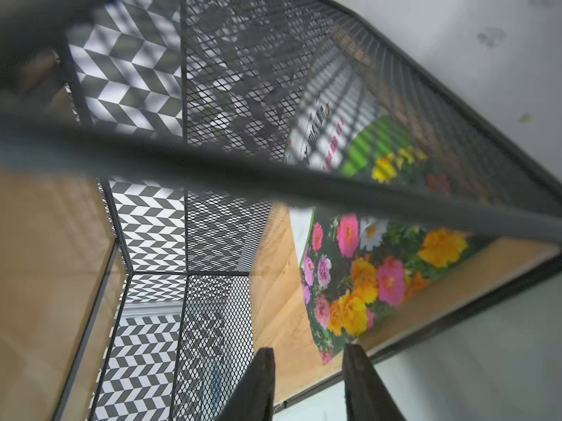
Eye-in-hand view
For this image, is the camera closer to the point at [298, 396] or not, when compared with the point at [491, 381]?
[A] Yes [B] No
B
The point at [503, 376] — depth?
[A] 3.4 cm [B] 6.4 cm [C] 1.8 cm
B
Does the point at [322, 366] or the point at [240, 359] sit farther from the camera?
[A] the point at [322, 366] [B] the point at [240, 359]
B
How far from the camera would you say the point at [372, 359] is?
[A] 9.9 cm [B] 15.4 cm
A
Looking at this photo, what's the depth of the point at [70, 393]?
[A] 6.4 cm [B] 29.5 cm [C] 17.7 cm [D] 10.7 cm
C
